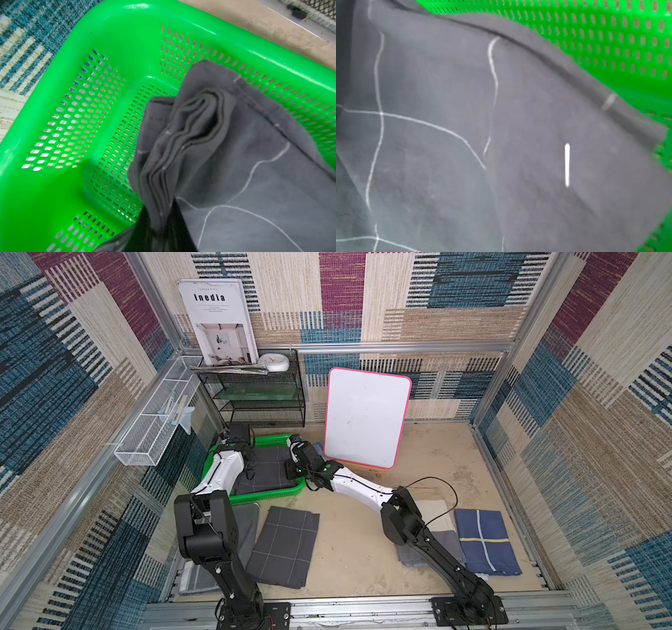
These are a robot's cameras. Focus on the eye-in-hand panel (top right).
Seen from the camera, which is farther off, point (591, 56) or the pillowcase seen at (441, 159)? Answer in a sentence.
Out of point (591, 56) and the pillowcase seen at (441, 159), the one further from the camera is point (591, 56).

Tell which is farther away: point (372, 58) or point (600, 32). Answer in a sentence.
Of point (372, 58) and point (600, 32), the more distant from the viewpoint is point (600, 32).

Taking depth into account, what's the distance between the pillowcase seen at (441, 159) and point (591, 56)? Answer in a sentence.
The vector from the pillowcase seen at (441, 159) to point (591, 56) has a length of 12.9 cm.

